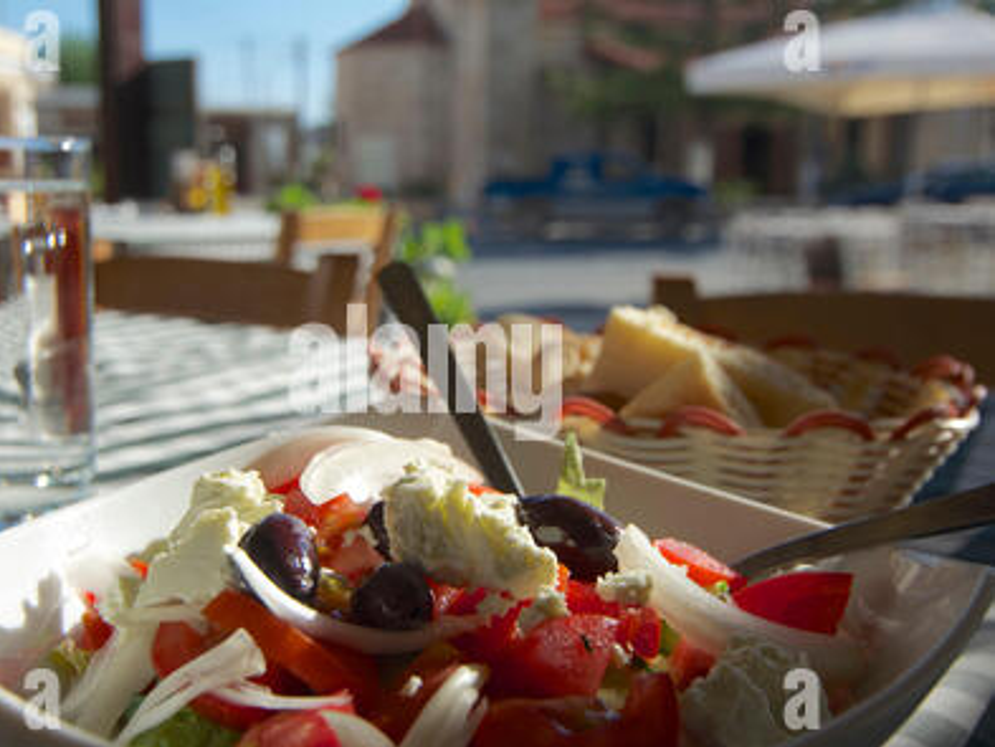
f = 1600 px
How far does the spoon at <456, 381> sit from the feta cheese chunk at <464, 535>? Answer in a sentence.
In the real scene, the feta cheese chunk at <464, 535> and the spoon at <456, 381> are separated by 123 mm, point to point.
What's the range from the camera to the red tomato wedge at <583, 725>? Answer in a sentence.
The red tomato wedge at <583, 725> is at a depth of 359 mm.
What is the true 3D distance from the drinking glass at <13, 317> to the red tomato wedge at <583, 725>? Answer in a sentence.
The drinking glass at <13, 317> and the red tomato wedge at <583, 725> are 296 mm apart.
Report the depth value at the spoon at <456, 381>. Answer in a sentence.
The spoon at <456, 381> lies at roughly 488 mm from the camera.
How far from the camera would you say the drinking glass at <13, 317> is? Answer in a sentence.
The estimated depth of the drinking glass at <13, 317> from the camera is 569 mm.
